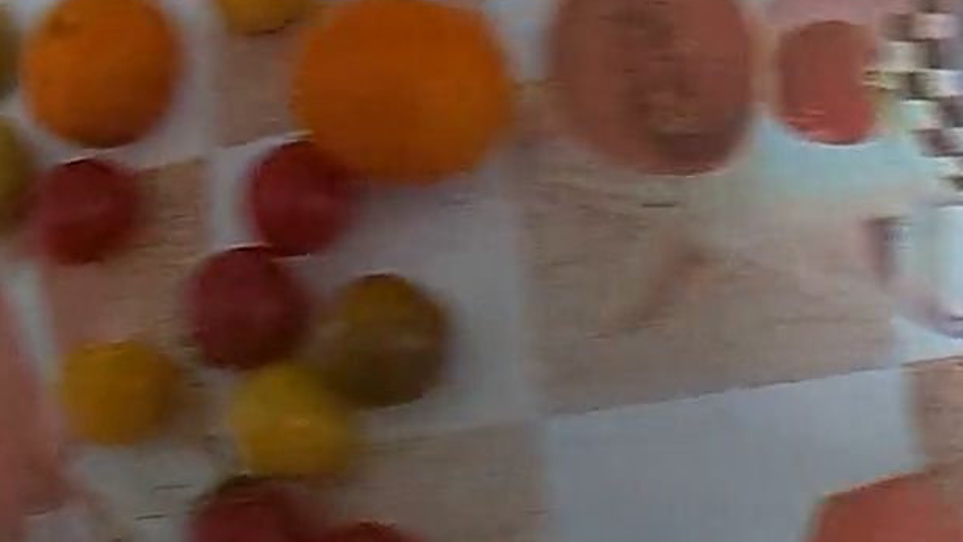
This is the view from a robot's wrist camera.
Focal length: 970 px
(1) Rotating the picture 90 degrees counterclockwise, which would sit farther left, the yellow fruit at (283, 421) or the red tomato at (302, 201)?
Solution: the red tomato
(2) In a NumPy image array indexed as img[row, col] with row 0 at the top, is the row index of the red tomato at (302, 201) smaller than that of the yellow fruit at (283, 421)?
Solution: yes
